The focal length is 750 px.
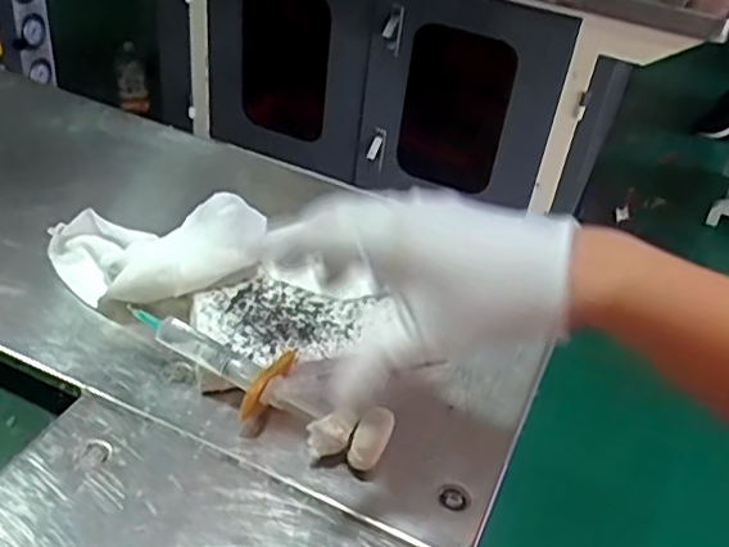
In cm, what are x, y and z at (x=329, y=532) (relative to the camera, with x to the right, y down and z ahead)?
(-1.8, 13.2, 38.3)

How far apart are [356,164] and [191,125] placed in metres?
0.470

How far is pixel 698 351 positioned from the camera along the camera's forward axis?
0.340m

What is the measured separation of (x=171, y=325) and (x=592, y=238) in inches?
9.18

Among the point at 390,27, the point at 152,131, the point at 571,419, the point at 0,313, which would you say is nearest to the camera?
the point at 0,313

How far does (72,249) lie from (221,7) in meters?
1.348

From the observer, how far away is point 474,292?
13.01 inches

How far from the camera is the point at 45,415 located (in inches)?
18.10

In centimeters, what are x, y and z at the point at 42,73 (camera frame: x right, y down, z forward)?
(-74.1, -46.0, 172.4)

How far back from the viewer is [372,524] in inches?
15.41

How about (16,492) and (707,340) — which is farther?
(16,492)

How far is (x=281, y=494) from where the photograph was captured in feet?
1.304

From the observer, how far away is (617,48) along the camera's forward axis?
1.486 meters

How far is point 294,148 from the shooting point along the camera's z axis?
1.860 meters

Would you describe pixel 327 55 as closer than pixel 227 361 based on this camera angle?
No

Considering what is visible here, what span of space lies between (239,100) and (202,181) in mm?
1298

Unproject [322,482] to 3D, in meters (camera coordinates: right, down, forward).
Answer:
(-0.023, 0.113, 0.407)

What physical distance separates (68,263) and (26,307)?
1.76 inches

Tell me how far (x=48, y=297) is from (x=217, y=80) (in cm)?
145.1

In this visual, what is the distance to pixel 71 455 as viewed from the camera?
0.401m

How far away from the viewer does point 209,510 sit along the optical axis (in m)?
0.384

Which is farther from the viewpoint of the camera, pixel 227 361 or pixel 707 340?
pixel 227 361

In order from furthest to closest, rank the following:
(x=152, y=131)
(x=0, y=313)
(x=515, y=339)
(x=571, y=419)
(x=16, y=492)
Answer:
1. (x=571, y=419)
2. (x=152, y=131)
3. (x=0, y=313)
4. (x=16, y=492)
5. (x=515, y=339)
